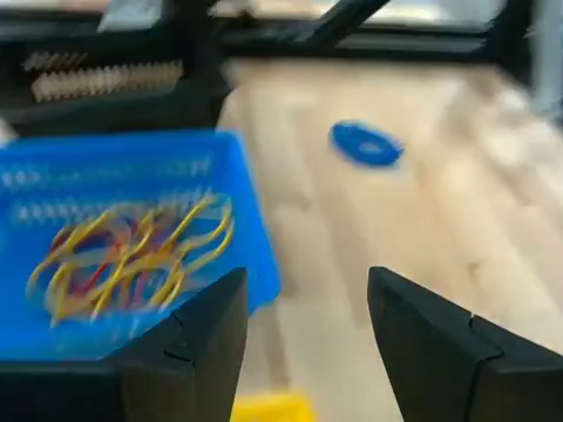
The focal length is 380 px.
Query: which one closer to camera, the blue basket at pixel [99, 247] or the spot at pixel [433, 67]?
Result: The blue basket at pixel [99, 247], it seems.
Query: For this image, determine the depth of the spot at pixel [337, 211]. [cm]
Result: I'd say 27.2 centimetres.
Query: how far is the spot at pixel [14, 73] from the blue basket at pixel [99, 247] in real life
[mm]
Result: About 172 millimetres, straight-line.
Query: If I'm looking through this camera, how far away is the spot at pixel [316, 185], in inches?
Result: Its depth is about 11.3 inches.
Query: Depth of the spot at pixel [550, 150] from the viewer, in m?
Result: The camera is 0.358 metres from the spot at pixel [550, 150].
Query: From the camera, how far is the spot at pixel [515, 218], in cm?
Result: About 29.0 centimetres from the camera.
